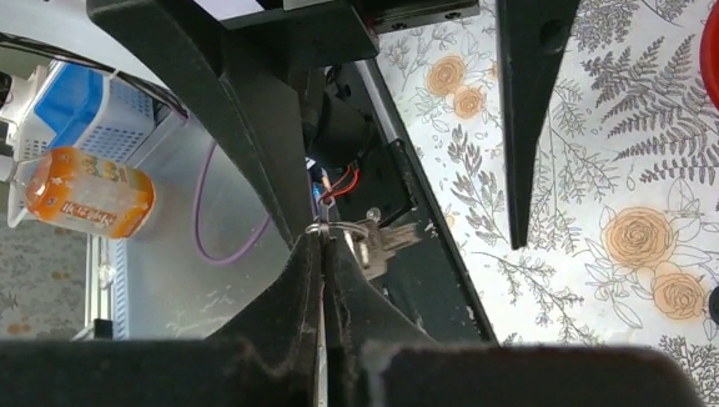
How far does pixel <201, 142> lie from the point of view of this shot in cm? A rough figure will do.
Answer:
roughly 73 cm
How far does pixel <34, 194> lie from the point of view of this shot in cm? A rough figure will do.
Answer:
roughly 67 cm
How far does pixel <365, 317> lie from the point of view of this shot in cm? A rough figure will do.
Answer:
roughly 9 cm
